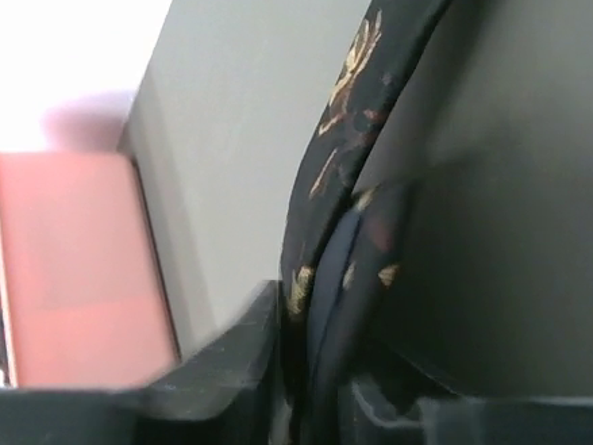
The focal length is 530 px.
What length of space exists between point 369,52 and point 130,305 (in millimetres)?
248

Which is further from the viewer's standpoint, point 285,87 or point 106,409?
point 285,87

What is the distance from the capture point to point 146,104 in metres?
0.319

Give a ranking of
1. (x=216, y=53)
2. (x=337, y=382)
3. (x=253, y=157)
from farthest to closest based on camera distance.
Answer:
(x=216, y=53)
(x=253, y=157)
(x=337, y=382)

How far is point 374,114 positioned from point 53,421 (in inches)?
2.91

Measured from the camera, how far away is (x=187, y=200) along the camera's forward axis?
268 millimetres

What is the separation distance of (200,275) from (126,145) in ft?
0.520

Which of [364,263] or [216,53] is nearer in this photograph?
[364,263]

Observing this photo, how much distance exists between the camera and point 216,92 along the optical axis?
219mm

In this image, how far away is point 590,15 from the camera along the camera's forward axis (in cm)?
8.0

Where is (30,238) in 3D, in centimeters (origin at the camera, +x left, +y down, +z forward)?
(14.6, 0.9, 29.4)

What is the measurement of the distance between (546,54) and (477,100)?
1.6 cm

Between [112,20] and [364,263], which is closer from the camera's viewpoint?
[364,263]

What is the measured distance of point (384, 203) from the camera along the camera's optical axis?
0.270ft

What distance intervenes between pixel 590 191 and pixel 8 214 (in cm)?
29.4

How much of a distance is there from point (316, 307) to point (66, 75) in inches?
10.85

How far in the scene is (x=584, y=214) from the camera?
0.085m

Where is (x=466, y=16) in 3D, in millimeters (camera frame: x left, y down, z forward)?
(-33, -40, 100)

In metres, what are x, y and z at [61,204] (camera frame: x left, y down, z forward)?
(0.137, -0.010, 0.312)

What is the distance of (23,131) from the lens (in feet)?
1.182

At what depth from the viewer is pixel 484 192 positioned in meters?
0.103

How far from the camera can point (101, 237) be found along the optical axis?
1.036ft

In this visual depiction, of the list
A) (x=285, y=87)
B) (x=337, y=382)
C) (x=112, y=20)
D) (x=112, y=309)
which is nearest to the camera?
(x=337, y=382)
